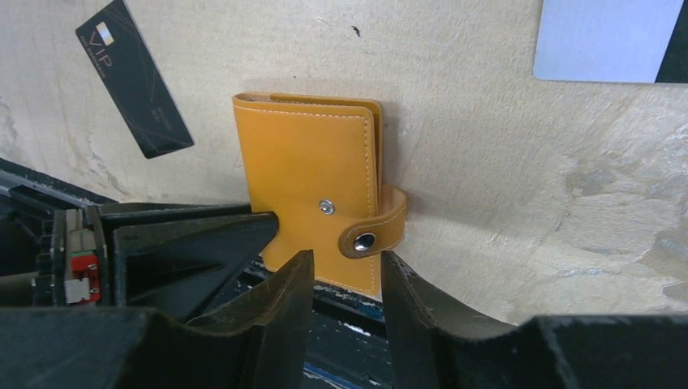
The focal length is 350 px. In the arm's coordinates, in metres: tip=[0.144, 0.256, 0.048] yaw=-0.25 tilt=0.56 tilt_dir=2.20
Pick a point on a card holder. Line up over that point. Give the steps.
Card holder: at (309, 135)
Where the gripper would land: (357, 247)
Gap right in the picture ≈ -0.029 m
Gap up in the picture ≈ 0.045 m
Picture right, in the arm's axes = (cos(yaw), sin(yaw)) = (cos(-0.25), sin(-0.25)) = (0.969, -0.247)
Picture up, in the arm's axes = (-sin(yaw), cos(yaw)) = (0.247, 0.969)
Move = gap right * picture right + gap up * picture up = -0.029 * (0.969, -0.247) + 0.045 * (0.247, 0.969) = (-0.017, 0.051) m
Goal = tip + move = (0.144, 0.256) + (-0.017, 0.051) = (0.127, 0.307) m
Length of the move = sqrt((-0.017)^2 + 0.051^2) = 0.054 m
Lined up before moving (within 0.02 m)? 0.054 >= 0.02, so no
